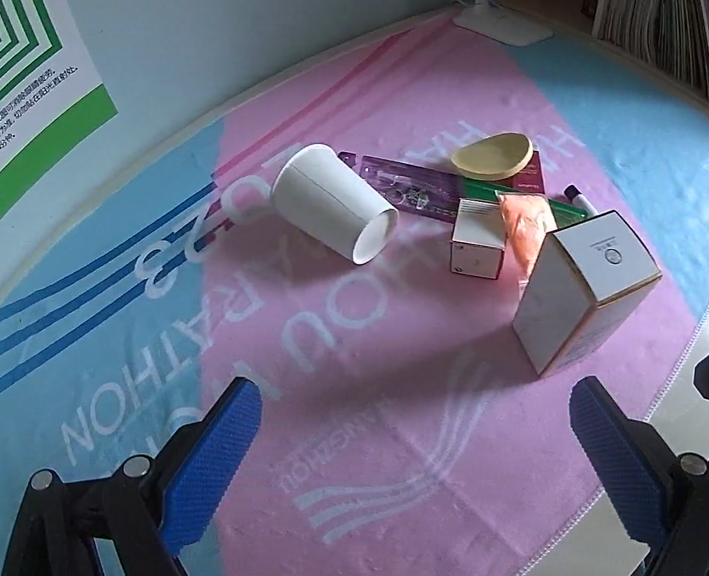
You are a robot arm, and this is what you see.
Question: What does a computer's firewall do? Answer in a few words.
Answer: Blocks unwanted network traffic

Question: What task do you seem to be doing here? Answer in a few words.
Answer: Picking up or tidying small items

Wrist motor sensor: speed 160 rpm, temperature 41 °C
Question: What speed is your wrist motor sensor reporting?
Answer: The wrist motor sensor reports a speed of 160 rpm.

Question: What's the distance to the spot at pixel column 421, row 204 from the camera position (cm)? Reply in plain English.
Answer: The distance from the camera to the spot at pixel column 421, row 204 is 33.1 cm.

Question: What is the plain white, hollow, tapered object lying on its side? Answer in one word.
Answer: Cup

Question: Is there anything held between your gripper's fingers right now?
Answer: No, the gripper is open and isn't holding anything.

